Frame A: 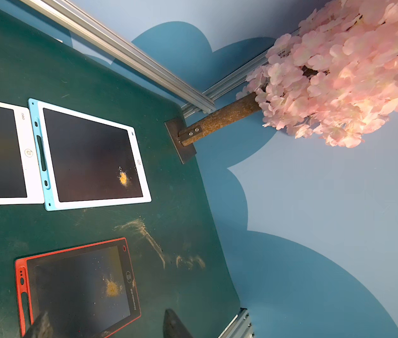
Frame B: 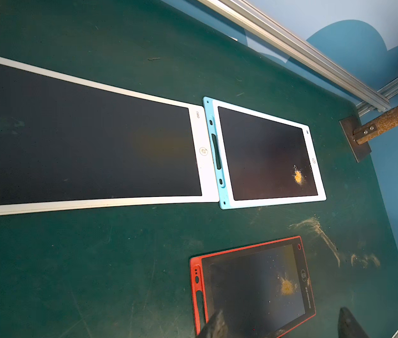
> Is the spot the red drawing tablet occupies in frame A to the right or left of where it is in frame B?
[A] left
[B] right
A
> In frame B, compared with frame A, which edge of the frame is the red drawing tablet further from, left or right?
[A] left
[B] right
A
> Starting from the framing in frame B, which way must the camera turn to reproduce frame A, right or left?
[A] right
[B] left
A
